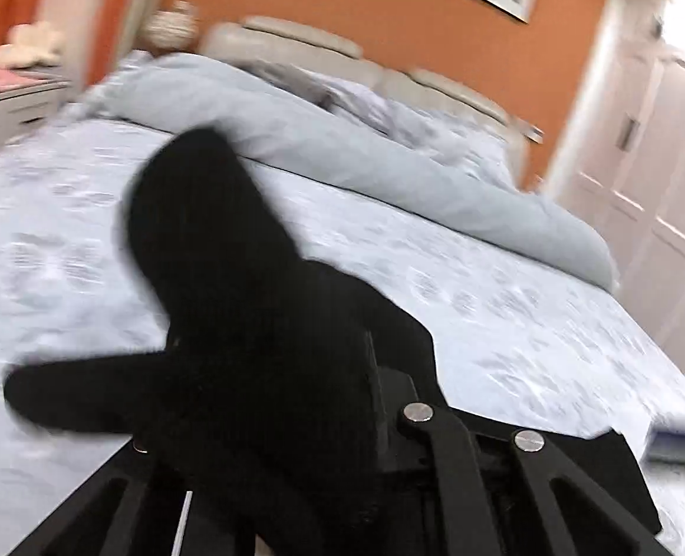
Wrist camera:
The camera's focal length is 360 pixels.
depth to the point at (x=49, y=72)	1176 mm
proximity winner the point at (x=484, y=31) vs the point at (x=483, y=229)	the point at (x=483, y=229)
sensor-to-point at (x=49, y=142) distance	548 mm
depth order the point at (x=161, y=330) vs the point at (x=328, y=229) - farther	the point at (x=328, y=229)
the point at (x=292, y=169) depth from viewpoint	882 mm
straight-line distance the point at (x=328, y=229) to the point at (x=483, y=229)	499 mm
